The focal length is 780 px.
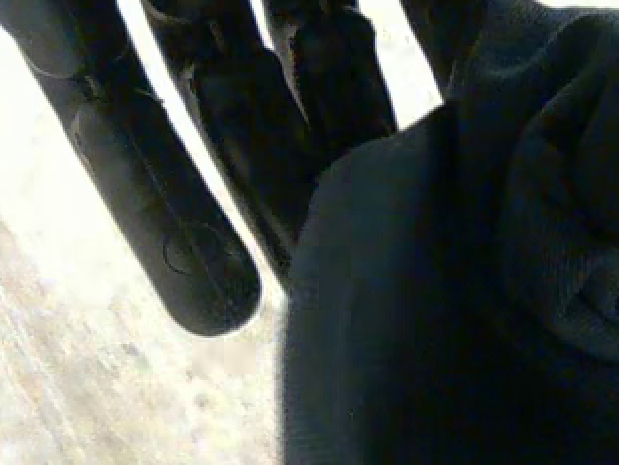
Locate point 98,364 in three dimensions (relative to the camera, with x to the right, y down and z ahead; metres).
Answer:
(-0.178, 0.114, 0.686)

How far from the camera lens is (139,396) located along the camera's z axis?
0.688 metres

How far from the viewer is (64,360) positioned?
67.8 centimetres

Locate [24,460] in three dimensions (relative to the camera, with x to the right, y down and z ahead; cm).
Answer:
(-22.7, 18.4, 64.3)

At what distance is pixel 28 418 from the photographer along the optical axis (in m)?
0.654

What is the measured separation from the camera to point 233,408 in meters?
0.710

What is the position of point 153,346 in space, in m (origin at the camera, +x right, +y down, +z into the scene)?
(-0.136, 0.102, 0.706)

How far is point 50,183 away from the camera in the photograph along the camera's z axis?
28.55 inches

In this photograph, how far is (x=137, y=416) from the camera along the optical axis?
68.2cm

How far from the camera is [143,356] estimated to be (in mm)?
700

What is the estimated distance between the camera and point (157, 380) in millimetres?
697

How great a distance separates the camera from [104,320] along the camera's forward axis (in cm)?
70.0
